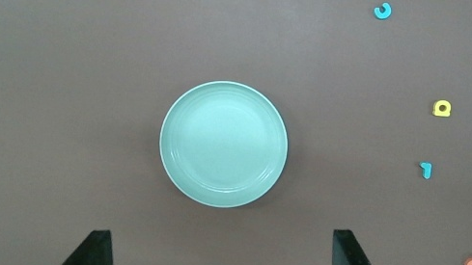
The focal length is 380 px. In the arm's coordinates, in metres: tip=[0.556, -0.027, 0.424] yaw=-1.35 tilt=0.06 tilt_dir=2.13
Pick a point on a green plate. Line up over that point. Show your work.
Green plate: at (223, 135)
Going straight down, the gripper lands at: (255, 107)
Gap right in the picture ≈ -0.052 m
Gap up in the picture ≈ -0.045 m
Picture right, in the arm's axes = (cos(yaw), sin(yaw)) = (cos(-1.35), sin(-1.35)) = (0.219, -0.976)
Picture up, in the arm's axes = (-sin(yaw), cos(yaw)) = (0.976, 0.219)
Move = gap right × picture right + gap up × picture up = -0.052 × (0.219, -0.976) + (-0.045) × (0.976, 0.219) = (-0.055, 0.041) m
Target = tip + move = (0.556, -0.027) + (-0.055, 0.041) = (0.501, 0.014) m
Distance to move = √((-0.055)² + 0.041²) = 0.069 m
Lined up before the move (within 0.02 m)? 0.069 ≥ 0.02, so no
